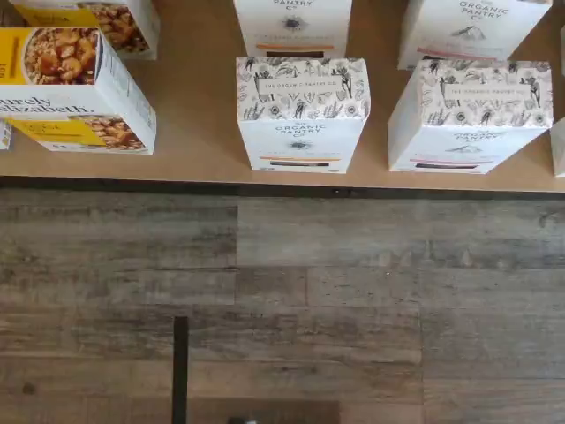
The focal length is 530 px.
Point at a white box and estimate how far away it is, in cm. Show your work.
Pixel: (303, 109)
Edge pixels: (237, 114), (367, 116)
Span in the image = √((367 - 237)² + (116 - 114)²) = 130 px
Physical span ≈ 12.1 cm
Distance = focal length × physical span / span in the image = 530 × 12.1 / 130 = 49.3 cm
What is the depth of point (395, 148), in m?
0.621
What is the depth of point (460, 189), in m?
0.676
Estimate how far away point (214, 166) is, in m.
0.675
